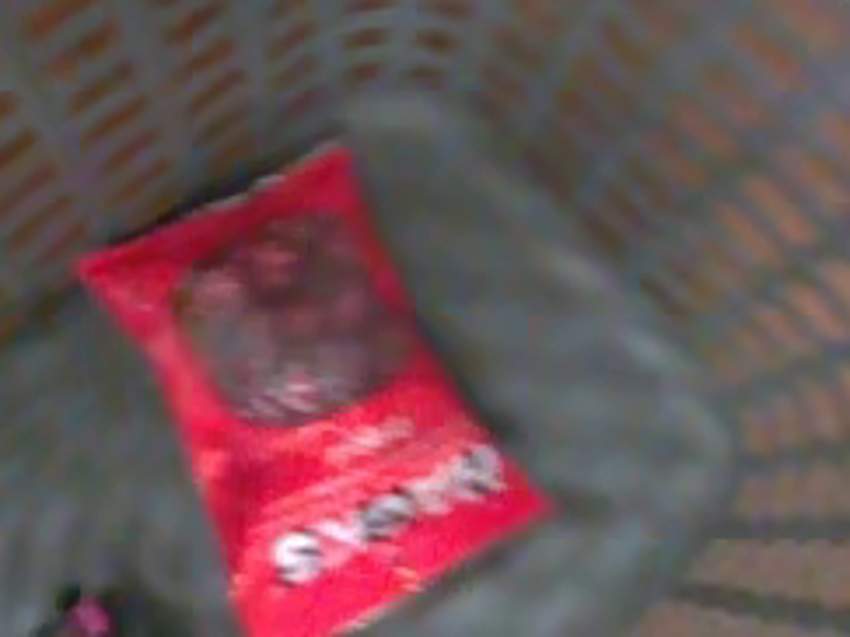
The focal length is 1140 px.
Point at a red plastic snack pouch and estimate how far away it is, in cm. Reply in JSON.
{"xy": [365, 488], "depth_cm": 40.5}
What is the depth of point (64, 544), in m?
0.42
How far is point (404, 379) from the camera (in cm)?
42.1
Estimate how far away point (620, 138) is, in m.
0.40
